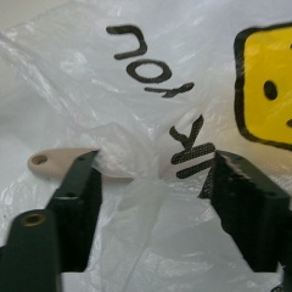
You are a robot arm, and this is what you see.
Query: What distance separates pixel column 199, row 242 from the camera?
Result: ~154 mm
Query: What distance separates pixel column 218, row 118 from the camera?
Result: ~183 mm
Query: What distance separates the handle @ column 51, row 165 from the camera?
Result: ~176 mm
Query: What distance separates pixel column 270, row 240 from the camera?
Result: ~70 mm
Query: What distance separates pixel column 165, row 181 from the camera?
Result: ~168 mm
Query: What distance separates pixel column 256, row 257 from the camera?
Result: ~72 mm
